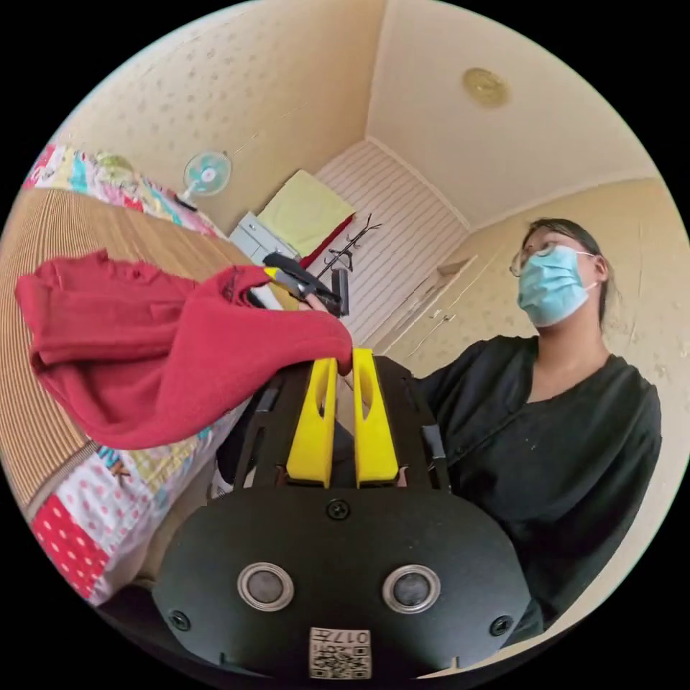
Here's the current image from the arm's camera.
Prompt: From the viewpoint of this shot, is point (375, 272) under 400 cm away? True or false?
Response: True

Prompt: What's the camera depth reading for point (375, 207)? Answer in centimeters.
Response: 277

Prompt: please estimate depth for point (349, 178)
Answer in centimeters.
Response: 262

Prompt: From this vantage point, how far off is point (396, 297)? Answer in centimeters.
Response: 321

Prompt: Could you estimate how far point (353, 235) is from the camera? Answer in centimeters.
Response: 289

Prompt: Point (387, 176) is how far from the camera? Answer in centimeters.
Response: 260

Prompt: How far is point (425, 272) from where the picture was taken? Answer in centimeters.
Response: 306

